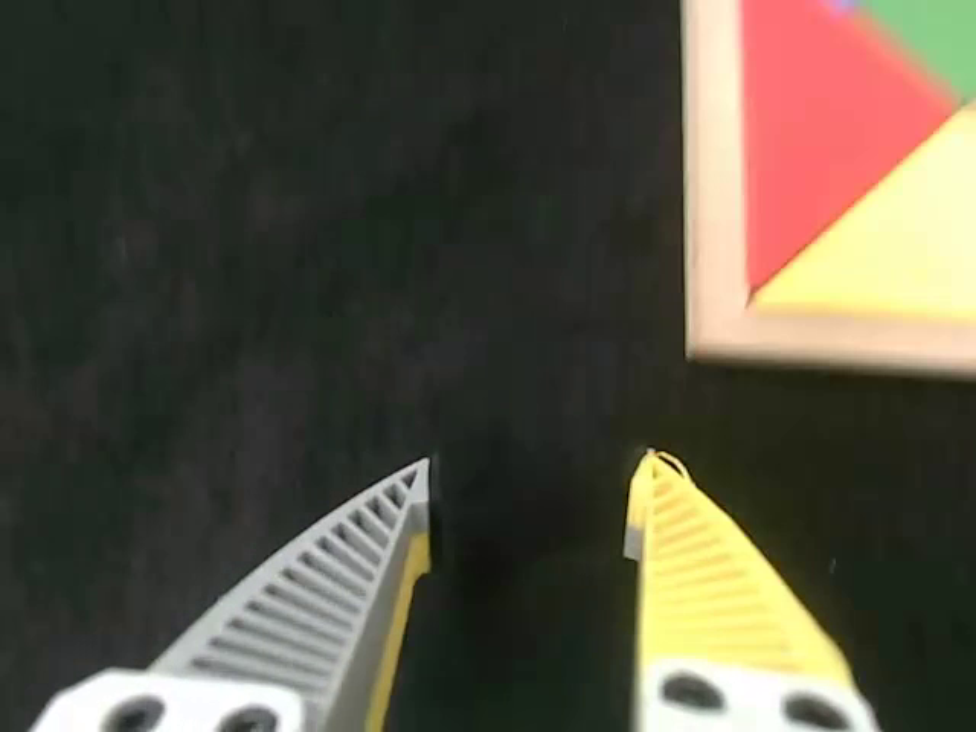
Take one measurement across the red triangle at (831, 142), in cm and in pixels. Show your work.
True size ~ 4.1 cm
Endpoints: (746, 144), (921, 140)
Size in pixels = sqrt((921 - 746)**2 + (144 - 140)**2) = 175 px
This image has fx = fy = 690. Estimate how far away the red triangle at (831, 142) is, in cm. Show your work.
Depth = focal length * true size / size in pixels = 690 * 4.1 / 175 = 16.2 cm
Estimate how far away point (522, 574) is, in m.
0.141
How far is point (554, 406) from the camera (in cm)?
14.6
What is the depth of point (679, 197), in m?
0.155
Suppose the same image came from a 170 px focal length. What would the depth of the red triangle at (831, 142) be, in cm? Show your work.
Depth = focal length * true size / size in pixels = 170 * 4.1 / 175 = 4.0 cm
